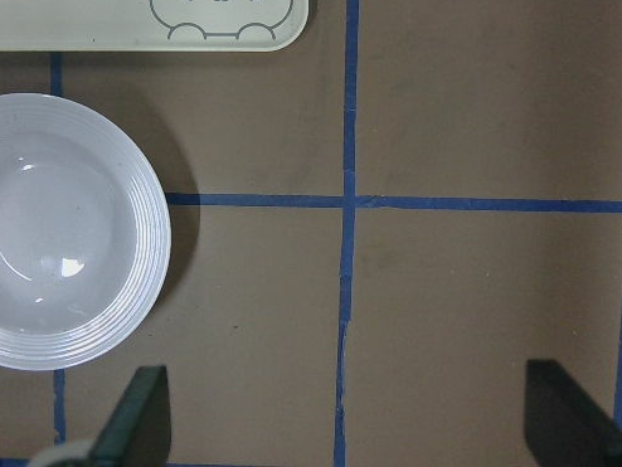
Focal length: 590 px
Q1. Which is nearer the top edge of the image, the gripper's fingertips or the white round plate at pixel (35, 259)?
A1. The white round plate at pixel (35, 259).

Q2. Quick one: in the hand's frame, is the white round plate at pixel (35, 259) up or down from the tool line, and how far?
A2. Down by 5.5 cm.

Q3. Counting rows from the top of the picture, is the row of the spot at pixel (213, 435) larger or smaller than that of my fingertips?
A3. Larger.

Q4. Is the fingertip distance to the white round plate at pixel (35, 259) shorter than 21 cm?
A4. No.

